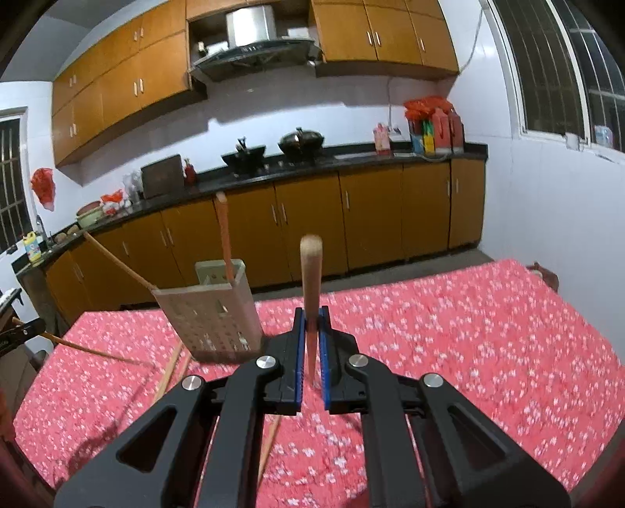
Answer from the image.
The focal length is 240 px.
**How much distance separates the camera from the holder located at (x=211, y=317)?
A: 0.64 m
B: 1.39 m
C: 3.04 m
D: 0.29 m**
D

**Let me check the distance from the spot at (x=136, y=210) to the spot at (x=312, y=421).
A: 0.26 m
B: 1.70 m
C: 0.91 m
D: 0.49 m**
B

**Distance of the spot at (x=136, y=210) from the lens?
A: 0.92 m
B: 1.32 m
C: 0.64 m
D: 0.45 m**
B

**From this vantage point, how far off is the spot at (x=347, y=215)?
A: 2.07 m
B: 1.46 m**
B

